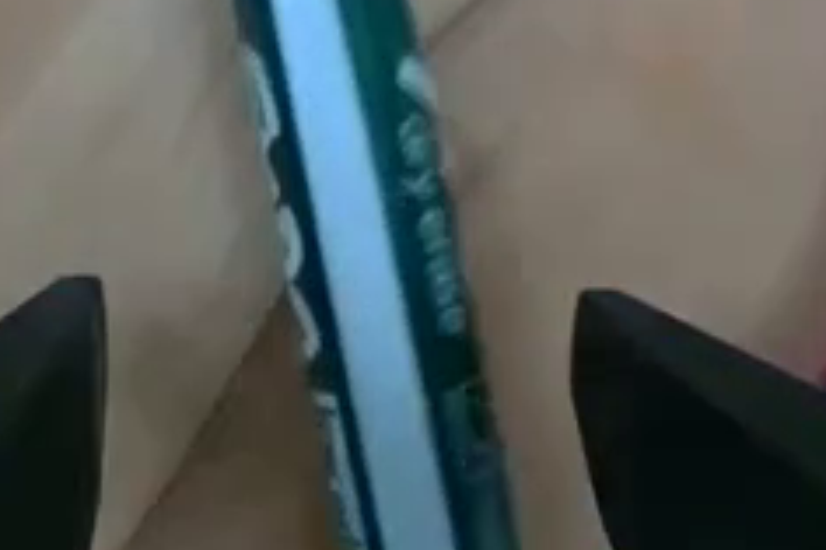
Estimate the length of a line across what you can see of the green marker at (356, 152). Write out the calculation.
Physical span ≈ 1.5 cm
Opposite edges: (270, 170), (434, 137)
Apparent span = √((434 − 270)² + (170 − 137)²) = 167 px
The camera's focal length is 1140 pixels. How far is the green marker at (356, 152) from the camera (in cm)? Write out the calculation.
Depth = focal length × physical span ÷ apparent span = 1140 × 1.5 ÷ 167 = 10.2 cm
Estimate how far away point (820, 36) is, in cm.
12.8
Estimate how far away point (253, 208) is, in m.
0.117
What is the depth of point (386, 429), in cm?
10.3
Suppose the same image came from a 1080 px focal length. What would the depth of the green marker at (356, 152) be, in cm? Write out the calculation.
Depth = focal length × physical span ÷ apparent span = 1080 × 1.5 ÷ 167 = 9.7 cm
